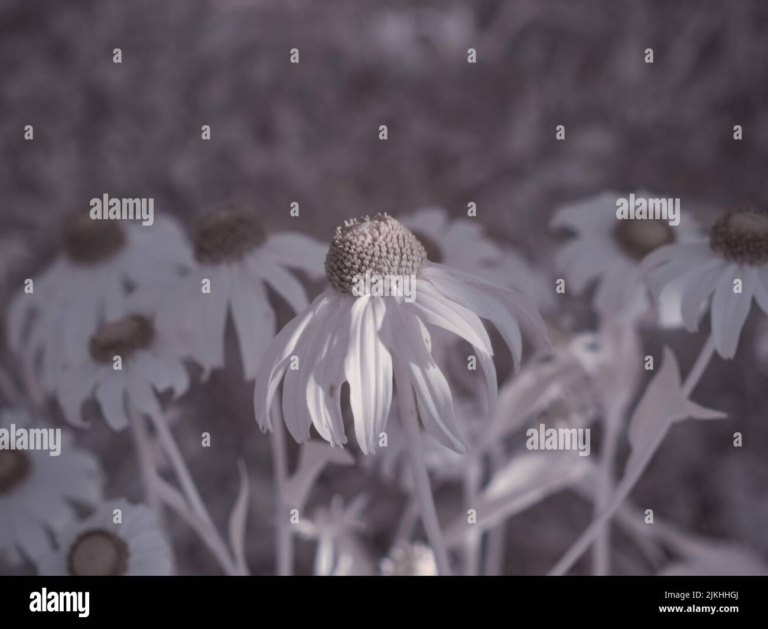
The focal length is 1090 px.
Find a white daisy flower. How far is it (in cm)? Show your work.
Position in the image: (383, 339)
Edge pixels: (254, 403), (512, 290)
Span in the image = sqrt((512 - 254)**2 + (403 - 290)**2) = 282 px
Real span ~ 5.5 cm
Depth = focal length * real span / span in the image = 1090 * 5.5 / 282 = 21.3 cm
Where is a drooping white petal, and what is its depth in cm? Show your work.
Position in the image: (368, 371)
Edge pixels: (367, 296), (370, 452)
Span in the image = sqrt((370 - 367)**2 + (452 - 296)**2) = 156 px
Real span ~ 3.0 cm
Depth = focal length * real span / span in the image = 1090 * 3.0 / 156 = 21.0 cm
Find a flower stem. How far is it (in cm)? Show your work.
Position in the image: (634, 475)
Edge pixels: (562, 574), (712, 339)
Span in the image = sqrt((712 - 562)**2 + (574 - 339)**2) = 279 px
Real span ~ 6.1 cm
Depth = focal length * real span / span in the image = 1090 * 6.1 / 279 = 23.8 cm
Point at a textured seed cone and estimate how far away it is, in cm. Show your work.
Position in the image: (371, 251)
Edge pixels: (325, 260), (420, 243)
Span in the image = sqrt((420 - 325)**2 + (260 - 243)**2) = 97 px
Real span ~ 1.9 cm
Depth = focal length * real span / span in the image = 1090 * 1.9 / 97 = 21.4 cm
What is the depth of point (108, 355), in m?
0.258
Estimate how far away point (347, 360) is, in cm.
20.7
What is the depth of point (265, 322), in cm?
25.4
